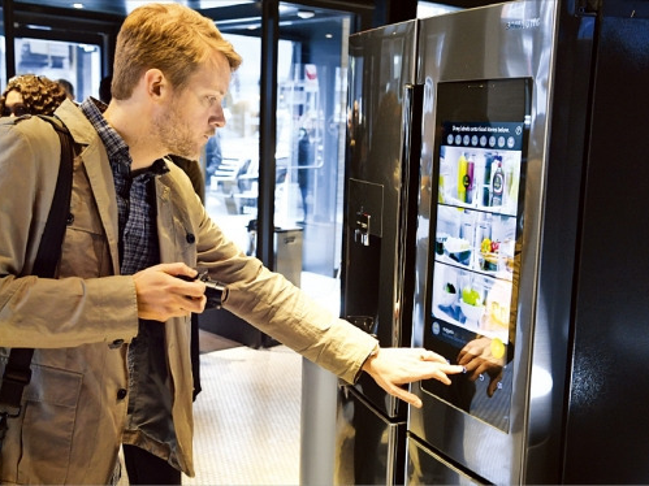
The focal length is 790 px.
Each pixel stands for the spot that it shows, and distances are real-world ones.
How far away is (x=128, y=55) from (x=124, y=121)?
13 cm

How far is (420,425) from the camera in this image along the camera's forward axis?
222cm

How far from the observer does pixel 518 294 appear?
179 centimetres

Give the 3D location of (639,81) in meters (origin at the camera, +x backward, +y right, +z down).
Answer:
(-1.74, 0.69, -0.36)

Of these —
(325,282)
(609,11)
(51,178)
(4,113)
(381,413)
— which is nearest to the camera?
(51,178)

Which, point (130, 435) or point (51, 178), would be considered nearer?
point (51, 178)

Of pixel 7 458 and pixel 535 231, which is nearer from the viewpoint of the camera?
pixel 7 458

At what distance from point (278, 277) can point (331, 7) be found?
3.64m

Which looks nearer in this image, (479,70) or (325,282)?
(479,70)

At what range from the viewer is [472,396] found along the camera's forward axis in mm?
1981

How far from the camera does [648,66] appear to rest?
1748 millimetres

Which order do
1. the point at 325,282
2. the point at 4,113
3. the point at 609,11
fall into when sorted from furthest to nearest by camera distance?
the point at 325,282, the point at 4,113, the point at 609,11

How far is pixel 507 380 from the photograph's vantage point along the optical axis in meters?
1.85

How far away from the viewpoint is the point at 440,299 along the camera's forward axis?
6.89 ft

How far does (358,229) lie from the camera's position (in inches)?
98.7

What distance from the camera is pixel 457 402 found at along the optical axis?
80.5 inches

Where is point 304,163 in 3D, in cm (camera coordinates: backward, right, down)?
(-591, -15, -60)

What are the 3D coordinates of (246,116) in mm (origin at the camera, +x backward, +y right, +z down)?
(-5495, -543, -882)

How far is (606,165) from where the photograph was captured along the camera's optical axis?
1.74 meters

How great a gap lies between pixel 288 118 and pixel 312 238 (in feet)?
3.42

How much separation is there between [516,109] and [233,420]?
8.54 ft

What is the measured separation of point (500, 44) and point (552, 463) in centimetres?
98

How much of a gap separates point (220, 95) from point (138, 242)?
1.12ft
